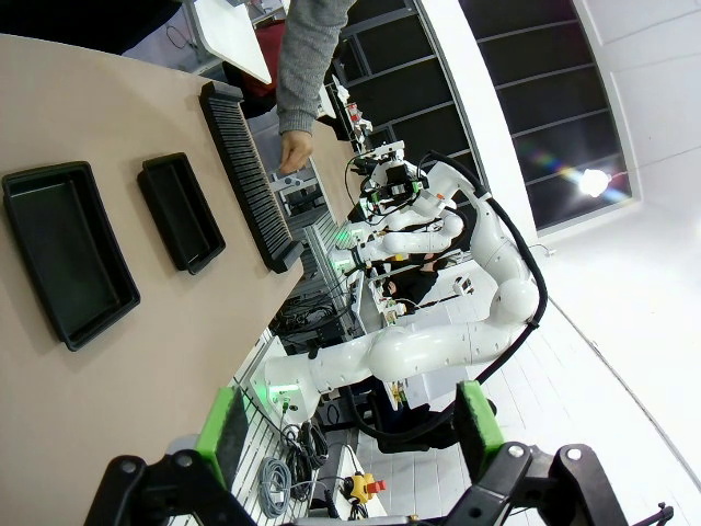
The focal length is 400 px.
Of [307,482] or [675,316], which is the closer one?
[307,482]

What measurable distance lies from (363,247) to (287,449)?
1423 mm

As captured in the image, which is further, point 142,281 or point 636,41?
point 636,41

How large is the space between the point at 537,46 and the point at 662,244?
10.033 ft

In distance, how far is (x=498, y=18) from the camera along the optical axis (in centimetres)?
434.7

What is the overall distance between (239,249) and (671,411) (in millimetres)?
2926

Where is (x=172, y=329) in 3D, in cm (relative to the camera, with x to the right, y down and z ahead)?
(-25.7, 8.7, 52.5)

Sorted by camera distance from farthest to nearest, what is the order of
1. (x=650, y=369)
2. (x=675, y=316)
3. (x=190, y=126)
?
(x=675, y=316)
(x=650, y=369)
(x=190, y=126)

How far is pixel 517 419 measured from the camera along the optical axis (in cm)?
279.2

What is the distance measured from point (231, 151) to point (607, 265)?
4381 mm

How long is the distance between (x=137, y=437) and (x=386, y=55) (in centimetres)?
546.7

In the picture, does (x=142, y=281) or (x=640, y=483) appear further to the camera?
(x=640, y=483)

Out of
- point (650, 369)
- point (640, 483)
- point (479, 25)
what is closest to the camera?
point (640, 483)

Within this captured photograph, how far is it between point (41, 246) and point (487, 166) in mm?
5322

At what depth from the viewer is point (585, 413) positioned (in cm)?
246.5

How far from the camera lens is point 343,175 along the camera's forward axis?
2.49 m

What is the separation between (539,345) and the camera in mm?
3425

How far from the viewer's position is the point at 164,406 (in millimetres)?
453

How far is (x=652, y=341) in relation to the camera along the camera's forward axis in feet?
8.57

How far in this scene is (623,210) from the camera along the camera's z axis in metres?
4.64

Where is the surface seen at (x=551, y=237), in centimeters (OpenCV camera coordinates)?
(281.2, -43.7, 506.0)

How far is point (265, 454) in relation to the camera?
2.908 ft

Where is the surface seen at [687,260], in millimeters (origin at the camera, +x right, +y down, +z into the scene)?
(3525, -86, 3066)
